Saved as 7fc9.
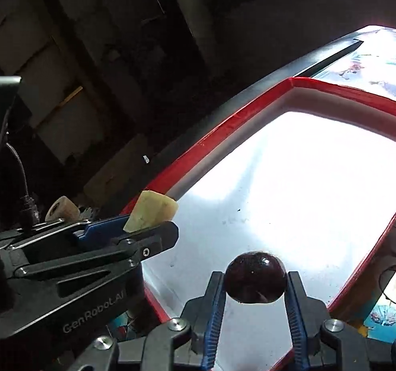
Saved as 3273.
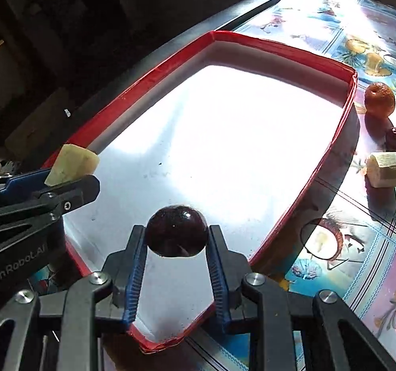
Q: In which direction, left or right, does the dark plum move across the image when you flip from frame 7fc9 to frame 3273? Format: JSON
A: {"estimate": "left"}
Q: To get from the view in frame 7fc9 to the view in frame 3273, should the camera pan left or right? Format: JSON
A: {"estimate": "right"}
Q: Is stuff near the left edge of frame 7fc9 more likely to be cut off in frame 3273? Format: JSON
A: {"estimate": "yes"}
